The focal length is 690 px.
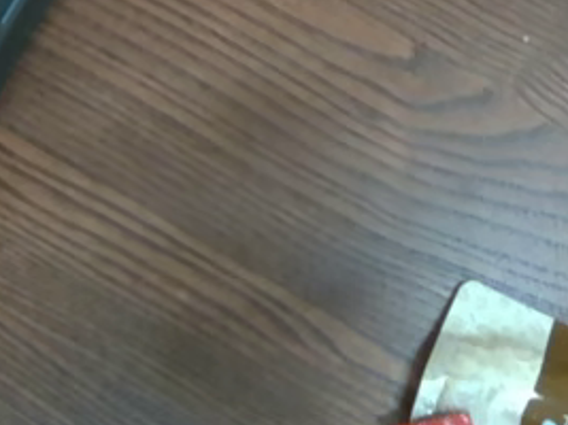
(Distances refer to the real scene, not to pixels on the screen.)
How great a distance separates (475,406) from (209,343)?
0.12 meters

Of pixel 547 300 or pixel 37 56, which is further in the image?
pixel 37 56

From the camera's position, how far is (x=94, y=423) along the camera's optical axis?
0.30 m

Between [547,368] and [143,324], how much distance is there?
0.17 m

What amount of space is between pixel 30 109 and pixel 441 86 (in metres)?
0.18

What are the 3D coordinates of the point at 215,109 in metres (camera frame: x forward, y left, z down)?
(0.308, 0.029, -0.045)

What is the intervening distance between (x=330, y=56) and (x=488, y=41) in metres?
0.07

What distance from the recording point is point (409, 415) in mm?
294

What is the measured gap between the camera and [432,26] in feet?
1.00

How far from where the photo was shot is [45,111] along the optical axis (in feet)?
1.02

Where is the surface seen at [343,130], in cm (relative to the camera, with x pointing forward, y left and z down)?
(30.5, -2.7, -3.6)

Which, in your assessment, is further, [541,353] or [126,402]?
[126,402]

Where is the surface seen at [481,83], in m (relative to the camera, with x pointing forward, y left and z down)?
(0.302, -0.088, -0.057)

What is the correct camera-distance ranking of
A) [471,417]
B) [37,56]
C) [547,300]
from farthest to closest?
1. [37,56]
2. [547,300]
3. [471,417]

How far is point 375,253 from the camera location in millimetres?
300

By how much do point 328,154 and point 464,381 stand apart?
0.372ft

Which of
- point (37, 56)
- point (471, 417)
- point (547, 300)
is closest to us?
point (471, 417)

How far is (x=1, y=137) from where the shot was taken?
313 mm

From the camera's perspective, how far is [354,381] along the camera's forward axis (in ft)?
0.97

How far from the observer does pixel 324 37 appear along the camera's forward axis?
0.31m

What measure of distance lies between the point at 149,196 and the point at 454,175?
133mm

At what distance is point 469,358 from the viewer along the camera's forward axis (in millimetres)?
282

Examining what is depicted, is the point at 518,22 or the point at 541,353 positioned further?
the point at 518,22
